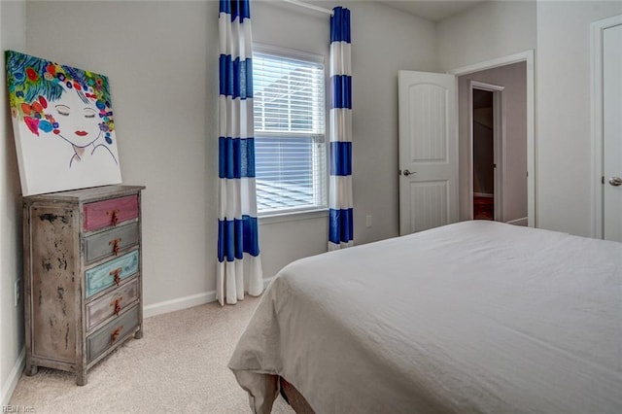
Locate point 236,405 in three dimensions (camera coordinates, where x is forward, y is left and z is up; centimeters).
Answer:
(156, 33, -90)

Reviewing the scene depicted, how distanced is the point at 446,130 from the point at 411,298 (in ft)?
10.9

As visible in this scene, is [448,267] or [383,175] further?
[383,175]

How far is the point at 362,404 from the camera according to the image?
83 centimetres

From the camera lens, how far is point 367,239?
3.65 metres

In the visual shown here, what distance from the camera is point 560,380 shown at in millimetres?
648

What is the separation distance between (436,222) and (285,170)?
1897 mm

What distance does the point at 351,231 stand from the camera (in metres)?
3.35

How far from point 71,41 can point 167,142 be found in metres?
0.81

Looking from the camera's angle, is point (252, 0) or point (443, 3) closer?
point (252, 0)

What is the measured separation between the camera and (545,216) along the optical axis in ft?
9.48

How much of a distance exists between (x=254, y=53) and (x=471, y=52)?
245 cm

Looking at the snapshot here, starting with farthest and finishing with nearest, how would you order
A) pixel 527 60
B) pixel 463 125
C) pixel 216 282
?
pixel 463 125
pixel 527 60
pixel 216 282

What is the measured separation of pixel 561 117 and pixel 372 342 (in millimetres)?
2838

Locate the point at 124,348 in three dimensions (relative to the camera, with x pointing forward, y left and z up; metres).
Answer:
(2.07, 1.11, -0.84)

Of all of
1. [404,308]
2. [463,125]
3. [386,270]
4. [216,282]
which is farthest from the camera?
[463,125]

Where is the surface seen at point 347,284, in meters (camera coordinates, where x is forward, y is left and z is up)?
(1.18, -0.12, -0.26)

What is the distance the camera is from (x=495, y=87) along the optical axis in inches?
191

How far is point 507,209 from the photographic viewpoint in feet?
16.9

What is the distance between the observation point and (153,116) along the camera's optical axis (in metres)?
2.46

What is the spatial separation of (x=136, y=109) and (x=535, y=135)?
3.48 m

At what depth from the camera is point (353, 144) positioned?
349 cm

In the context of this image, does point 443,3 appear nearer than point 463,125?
Yes
